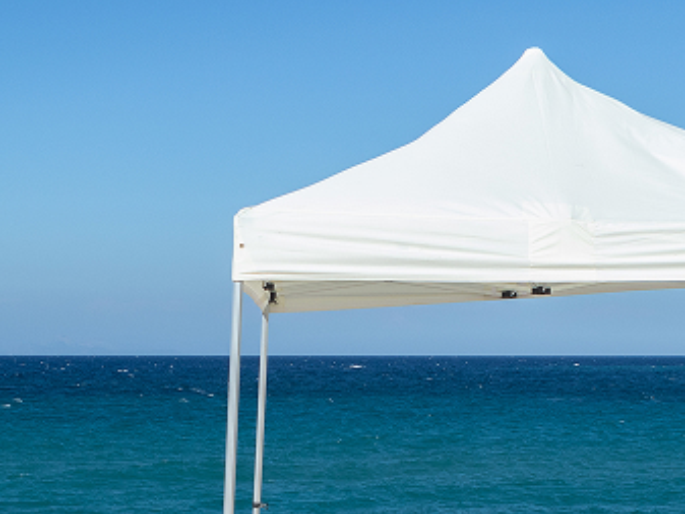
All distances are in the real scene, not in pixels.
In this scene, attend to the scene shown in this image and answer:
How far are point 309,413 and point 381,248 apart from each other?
47.2 meters

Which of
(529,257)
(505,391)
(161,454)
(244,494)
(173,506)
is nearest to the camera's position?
(529,257)

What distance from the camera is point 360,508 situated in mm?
22305

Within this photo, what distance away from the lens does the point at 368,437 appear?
40.0m

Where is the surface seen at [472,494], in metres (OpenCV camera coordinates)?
(2.64, 4.84, 24.53)

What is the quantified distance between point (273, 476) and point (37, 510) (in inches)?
297

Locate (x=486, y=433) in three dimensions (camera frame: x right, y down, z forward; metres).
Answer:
(5.04, 6.20, 42.19)

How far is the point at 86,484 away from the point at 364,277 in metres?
21.4

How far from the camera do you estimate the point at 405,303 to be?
353 inches

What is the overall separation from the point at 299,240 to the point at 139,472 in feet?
77.1

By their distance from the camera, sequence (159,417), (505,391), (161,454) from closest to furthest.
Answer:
(161,454)
(159,417)
(505,391)

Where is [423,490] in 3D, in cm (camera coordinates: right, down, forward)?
(170, 490, 2526)

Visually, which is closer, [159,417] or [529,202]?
[529,202]

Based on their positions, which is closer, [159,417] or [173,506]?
[173,506]

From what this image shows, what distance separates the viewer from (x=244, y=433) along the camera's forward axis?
42219 mm

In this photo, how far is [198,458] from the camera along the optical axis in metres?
32.3

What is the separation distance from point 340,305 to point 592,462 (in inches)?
919

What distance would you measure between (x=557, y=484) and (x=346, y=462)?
7.00 meters

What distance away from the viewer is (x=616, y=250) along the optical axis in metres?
6.51

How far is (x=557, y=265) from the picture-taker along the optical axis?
649 centimetres

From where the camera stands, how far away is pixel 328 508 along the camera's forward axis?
22.3 metres

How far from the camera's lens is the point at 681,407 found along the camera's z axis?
59431 millimetres
